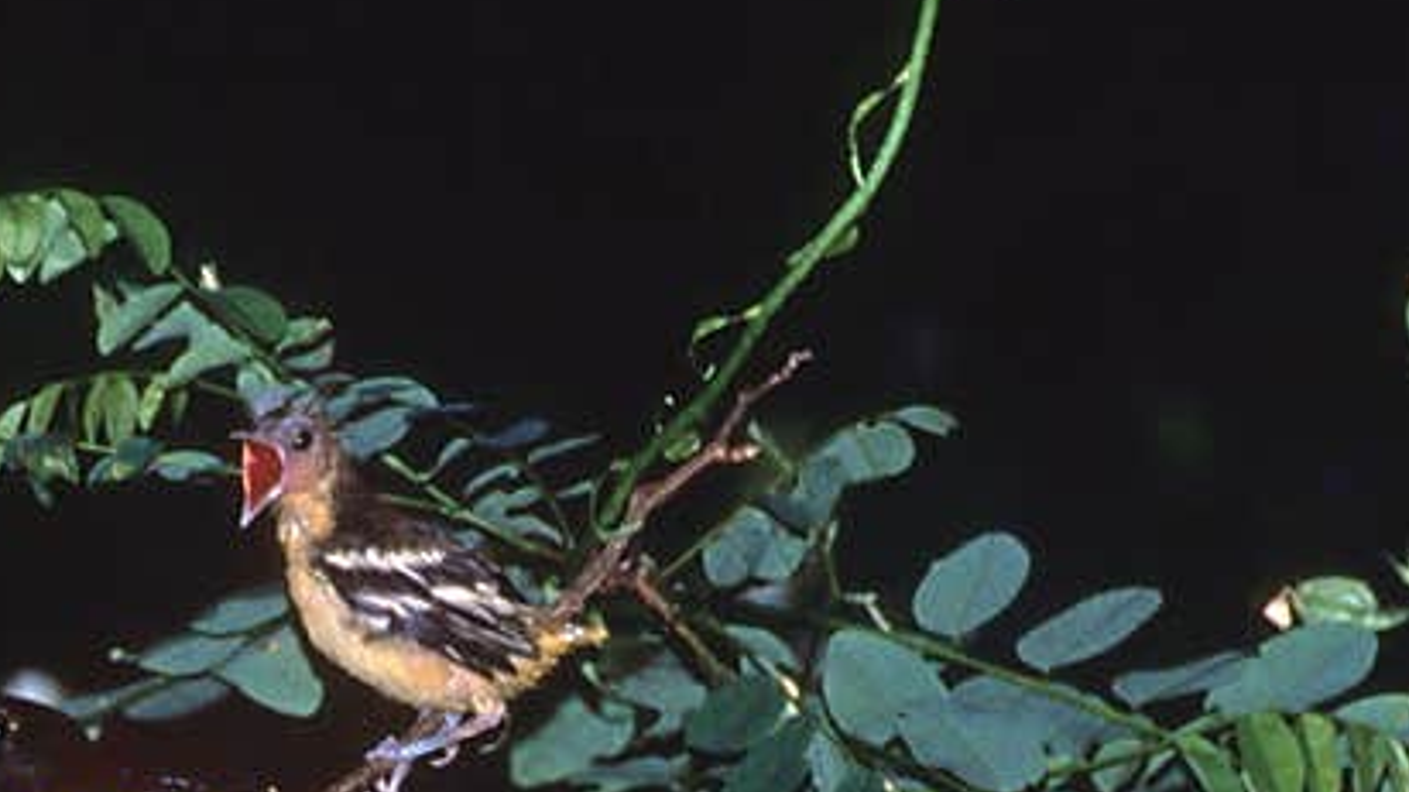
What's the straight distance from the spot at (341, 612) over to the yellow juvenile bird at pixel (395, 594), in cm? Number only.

1.8

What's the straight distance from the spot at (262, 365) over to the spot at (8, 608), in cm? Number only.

63.2

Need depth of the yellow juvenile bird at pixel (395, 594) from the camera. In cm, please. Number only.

108.8

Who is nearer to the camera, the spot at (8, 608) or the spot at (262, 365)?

spot at (262, 365)

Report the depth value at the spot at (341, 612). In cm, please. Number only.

107.8

